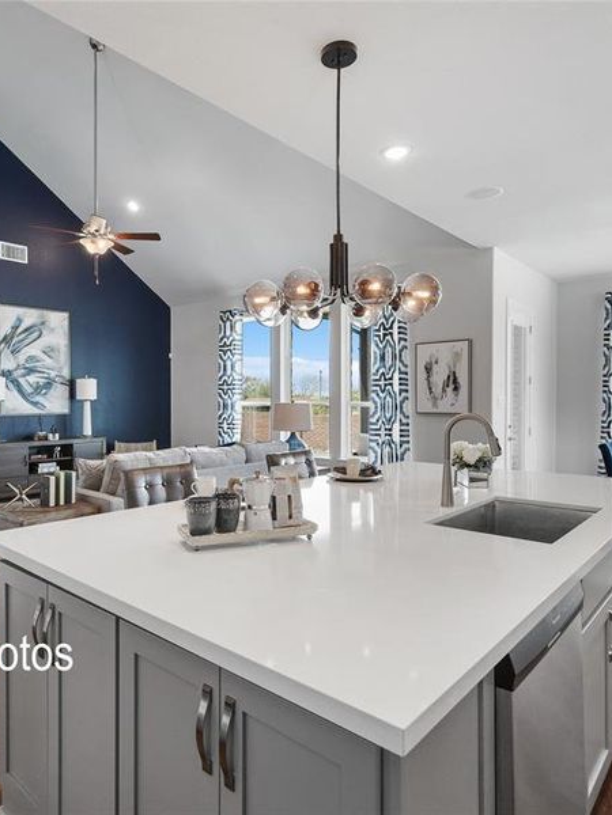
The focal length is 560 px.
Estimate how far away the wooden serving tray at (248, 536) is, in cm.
158.7
